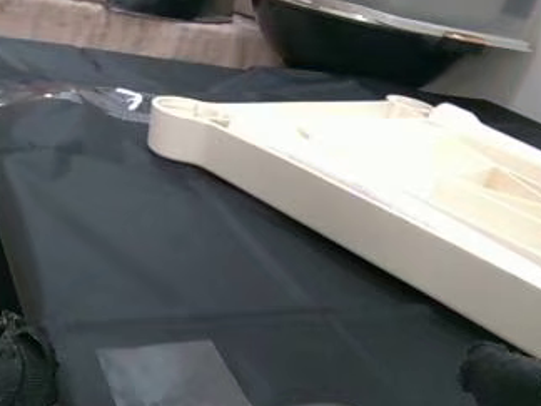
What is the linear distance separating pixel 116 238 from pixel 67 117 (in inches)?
7.26

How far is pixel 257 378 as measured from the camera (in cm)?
27.9

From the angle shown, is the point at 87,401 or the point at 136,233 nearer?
the point at 87,401

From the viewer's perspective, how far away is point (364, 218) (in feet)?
1.37

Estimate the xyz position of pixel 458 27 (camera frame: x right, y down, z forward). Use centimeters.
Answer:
(24.7, -22.9, 94.9)

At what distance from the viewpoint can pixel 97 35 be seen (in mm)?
1056

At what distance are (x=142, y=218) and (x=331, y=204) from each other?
0.384 feet

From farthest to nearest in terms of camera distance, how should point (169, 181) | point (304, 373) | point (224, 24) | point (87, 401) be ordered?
1. point (224, 24)
2. point (169, 181)
3. point (304, 373)
4. point (87, 401)

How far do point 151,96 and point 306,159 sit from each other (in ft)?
0.74

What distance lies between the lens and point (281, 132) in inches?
19.67

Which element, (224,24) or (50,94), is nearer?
(50,94)

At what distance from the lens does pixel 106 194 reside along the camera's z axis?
410 mm

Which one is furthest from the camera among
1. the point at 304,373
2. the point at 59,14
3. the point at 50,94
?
the point at 59,14

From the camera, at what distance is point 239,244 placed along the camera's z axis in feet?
1.29

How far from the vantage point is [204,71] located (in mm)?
780

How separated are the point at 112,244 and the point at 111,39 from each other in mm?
781

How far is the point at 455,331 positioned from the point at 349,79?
58.4 centimetres

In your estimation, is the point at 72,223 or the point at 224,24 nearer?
the point at 72,223

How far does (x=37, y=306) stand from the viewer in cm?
28.9

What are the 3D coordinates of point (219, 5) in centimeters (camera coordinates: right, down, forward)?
(-8.9, -33.2, 119.6)

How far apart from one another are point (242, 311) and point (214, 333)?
0.090ft

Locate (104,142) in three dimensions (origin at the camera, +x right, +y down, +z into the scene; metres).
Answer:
(-0.119, -0.043, 0.488)

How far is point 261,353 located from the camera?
11.68 inches
